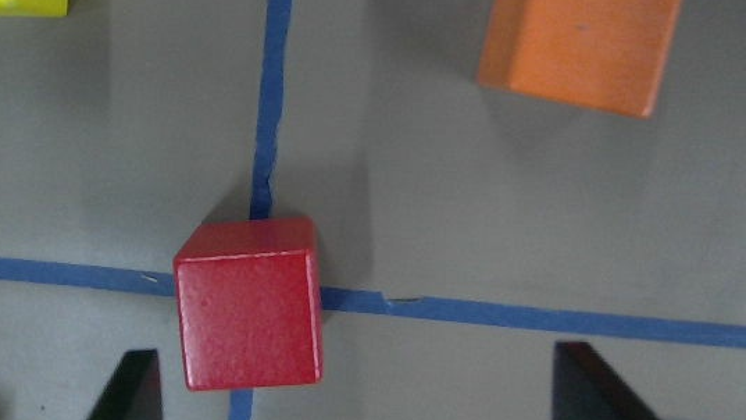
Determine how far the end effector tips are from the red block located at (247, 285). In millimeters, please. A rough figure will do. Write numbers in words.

Seventy-one millimetres.

